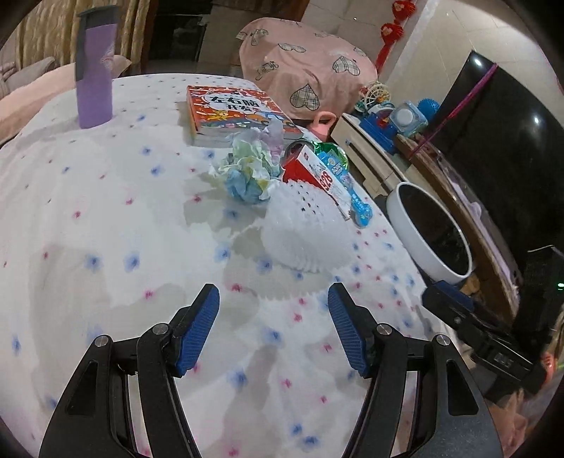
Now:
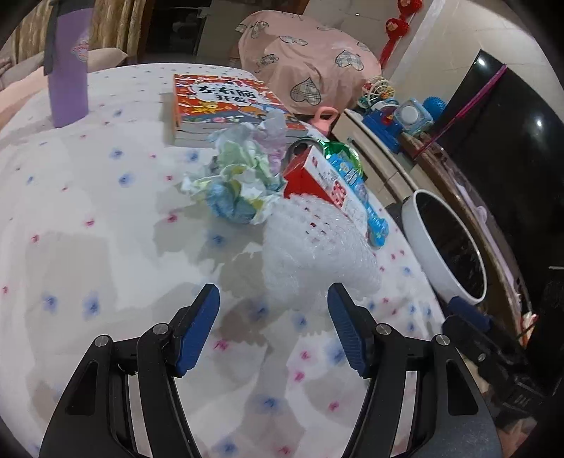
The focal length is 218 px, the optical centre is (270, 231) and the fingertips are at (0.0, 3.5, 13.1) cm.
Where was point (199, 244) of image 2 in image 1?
[218, 217]
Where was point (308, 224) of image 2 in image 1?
[300, 203]
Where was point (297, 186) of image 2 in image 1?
[292, 174]
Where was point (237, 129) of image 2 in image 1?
[249, 132]
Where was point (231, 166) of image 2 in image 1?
[244, 158]
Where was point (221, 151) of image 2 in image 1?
[236, 148]
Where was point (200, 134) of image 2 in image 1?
[216, 136]
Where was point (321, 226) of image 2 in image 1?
[311, 205]
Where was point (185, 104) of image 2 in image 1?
[201, 112]
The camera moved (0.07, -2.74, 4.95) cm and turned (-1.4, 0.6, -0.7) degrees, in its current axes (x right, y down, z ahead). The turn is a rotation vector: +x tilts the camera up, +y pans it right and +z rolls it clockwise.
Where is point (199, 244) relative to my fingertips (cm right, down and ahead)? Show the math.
Match in image 1: (218, 217)
Lens distortion: small
Corrected for the turn = (218, 217) rotated by (1.4, -0.6, 0.7) degrees = (216, 211)
Disparity in y = 211 - 244 = -33 px
Pixels from centre = 211 - 231 = -20 px
Depth = (focal length * move down - pixels from centre * move ahead) / disparity = (218 * (-2.74) - (-20) * 4.95) / (-33) = (-597.32 - (-99)) / (-33) = -498.32 / (-33) = 15.1 cm
Right of the camera ~ -5.2 cm
Down from the camera ~ 0.9 cm
From the fingertips = (right, down, depth) - fingertips = (-5.2, 0.9, 15.1) - (0.0, 3.5, 13.1) = (-5.2, -2.6, 2.0) cm
Between the fingers? no
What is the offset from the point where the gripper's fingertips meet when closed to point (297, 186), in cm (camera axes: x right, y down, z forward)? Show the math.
Match in image 1: (292, 174)
Lens distortion: too large to triangulate
Depth ~ 15.0 cm
Right of the camera = (x - centre x) * depth / focal length = (297 - 270) * 15.0 / 218 = 1.9 cm
Down from the camera = (y - centre y) * depth / focal length = (186 - 231) * 15.0 / 218 = -3.1 cm
From the fingertips = (right, down, depth) - fingertips = (1.9, -3.1, 15.0) - (0.0, 3.5, 13.1) = (1.9, -6.6, 1.9) cm
Between the fingers? no
